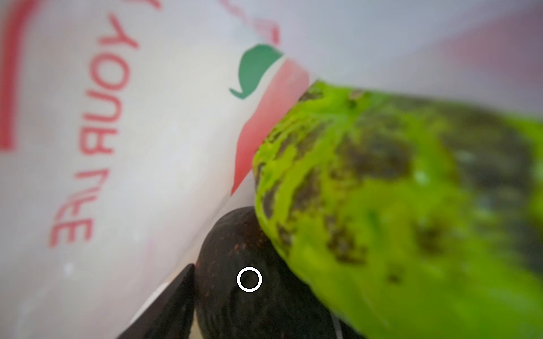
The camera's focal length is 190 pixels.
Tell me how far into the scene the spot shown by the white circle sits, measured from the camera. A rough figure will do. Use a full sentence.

The z-distance from the camera to the spot shown by the white circle is 6 cm.

